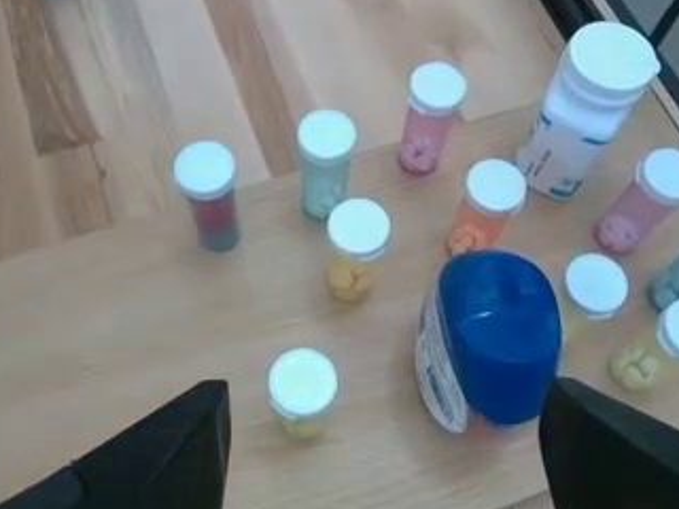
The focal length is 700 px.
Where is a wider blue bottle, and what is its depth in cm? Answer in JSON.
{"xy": [489, 340], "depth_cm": 24.4}
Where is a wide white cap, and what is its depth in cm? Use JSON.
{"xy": [204, 162], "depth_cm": 30.3}
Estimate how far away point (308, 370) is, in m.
0.268
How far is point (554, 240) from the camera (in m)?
0.364
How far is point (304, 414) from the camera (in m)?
0.263
